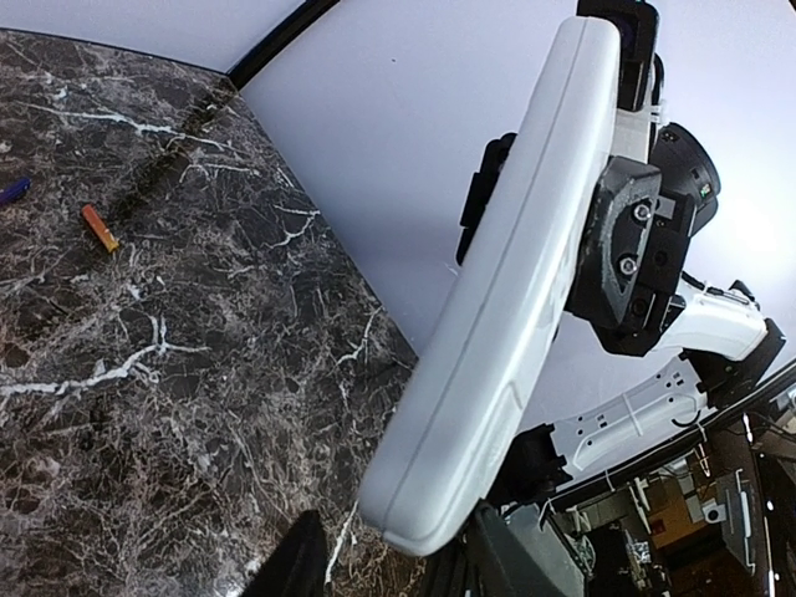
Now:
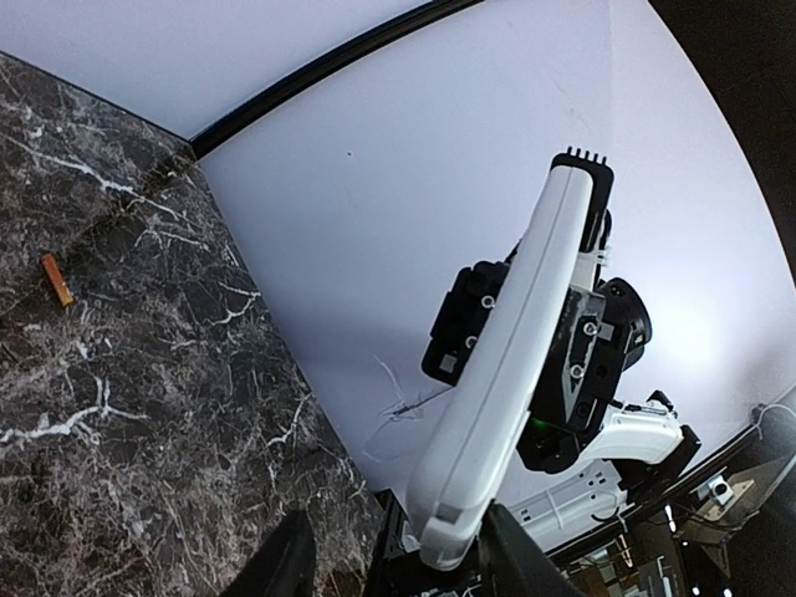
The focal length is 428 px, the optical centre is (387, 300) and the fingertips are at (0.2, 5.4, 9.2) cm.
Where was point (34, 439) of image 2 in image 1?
[90, 387]
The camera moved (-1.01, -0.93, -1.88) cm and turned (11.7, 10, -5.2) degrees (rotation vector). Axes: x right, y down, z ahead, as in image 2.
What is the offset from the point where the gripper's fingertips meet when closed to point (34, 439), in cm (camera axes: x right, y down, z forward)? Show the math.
Same point in image 1: (90, 387)
Lens distortion: too large to triangulate
Depth by eye: about 18.9 cm
Right of the camera: about -21.6 cm
Down from the camera: about 8.5 cm
From the fingertips = (right, down, depth) - fingertips = (-21.6, 8.5, 18.9) - (0.2, 5.4, 9.2) = (-21.8, 3.1, 9.7) cm
Between the fingers? no
